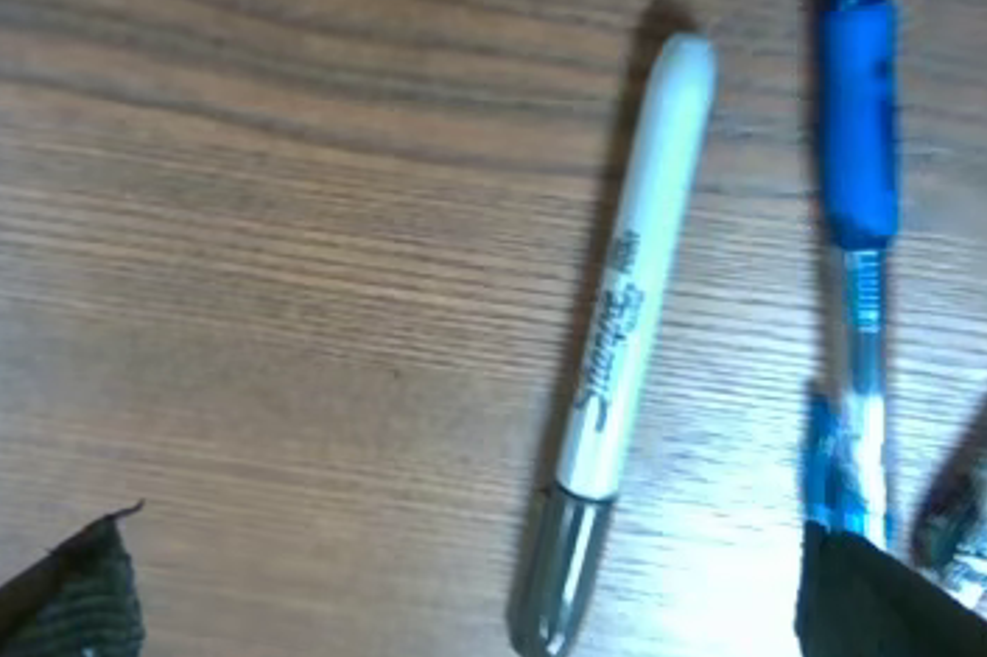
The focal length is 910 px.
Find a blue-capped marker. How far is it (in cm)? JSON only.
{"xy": [859, 160], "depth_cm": 15.1}
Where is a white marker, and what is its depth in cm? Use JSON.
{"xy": [680, 93], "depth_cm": 15.1}
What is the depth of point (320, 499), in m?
0.19
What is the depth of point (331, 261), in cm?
17.2
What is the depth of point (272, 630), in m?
0.20
